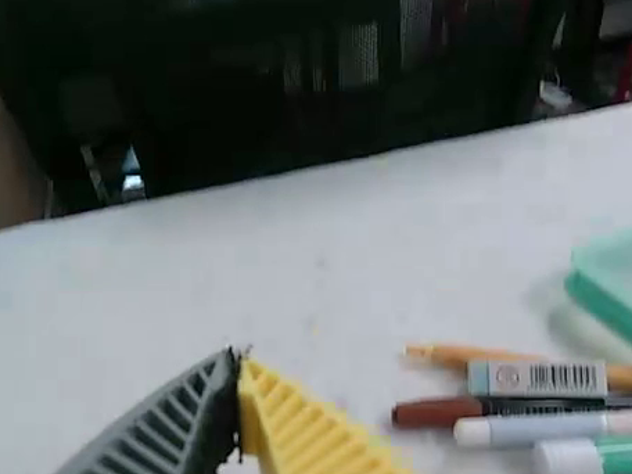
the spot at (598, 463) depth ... 10 inches.
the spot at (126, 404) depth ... 12 inches.
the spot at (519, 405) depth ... 11 inches.
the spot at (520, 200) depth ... 17 inches.
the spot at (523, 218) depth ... 16 inches.
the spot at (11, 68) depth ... 52 inches.
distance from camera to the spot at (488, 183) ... 17 inches.
